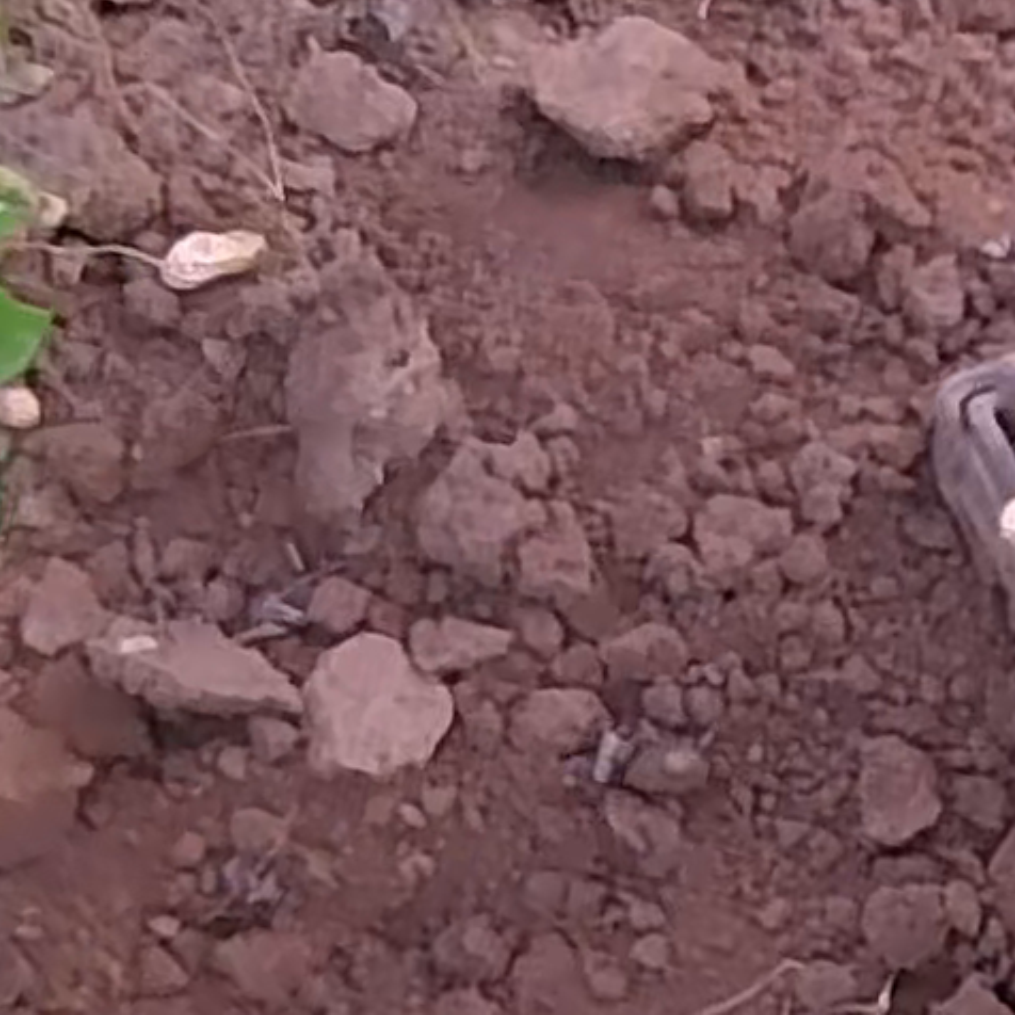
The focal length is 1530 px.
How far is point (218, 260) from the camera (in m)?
0.52
